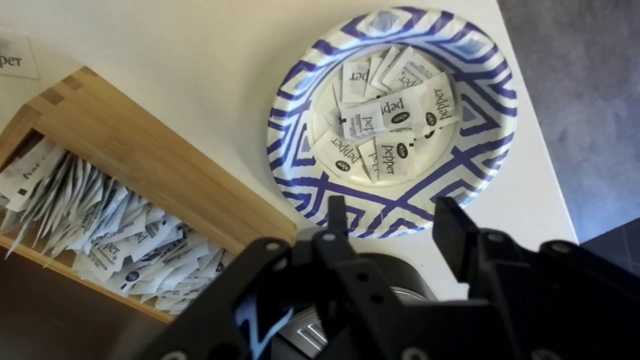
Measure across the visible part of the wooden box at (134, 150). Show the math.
Real size ≈ 14.1 cm
Edges: (19, 110), (256, 194)
Apparent size = sqrt((256 - 19)^2 + (194 - 110)^2) = 251 px
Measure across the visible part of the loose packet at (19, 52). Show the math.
Real size ≈ 2.5 cm
Edges: (19, 33), (19, 77)
Apparent size = 77 - 33 = 44 px
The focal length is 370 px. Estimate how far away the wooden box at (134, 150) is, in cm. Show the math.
Distance from the camera = focal length * real size / apparent size = 370 * 14.1 / 251 = 20.8 cm
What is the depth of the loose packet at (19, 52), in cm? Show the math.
Distance from the camera = focal length * real size / apparent size = 370 * 2.5 / 44 = 21.0 cm
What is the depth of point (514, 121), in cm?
21.5
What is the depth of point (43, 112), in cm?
16.0
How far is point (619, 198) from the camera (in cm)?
137.3
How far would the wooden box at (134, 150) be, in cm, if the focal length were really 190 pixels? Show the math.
Distance from the camera = focal length * real size / apparent size = 190 * 14.1 / 251 = 10.7 cm
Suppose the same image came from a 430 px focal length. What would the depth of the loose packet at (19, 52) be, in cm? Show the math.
Distance from the camera = focal length * real size / apparent size = 430 * 2.5 / 44 = 24.4 cm
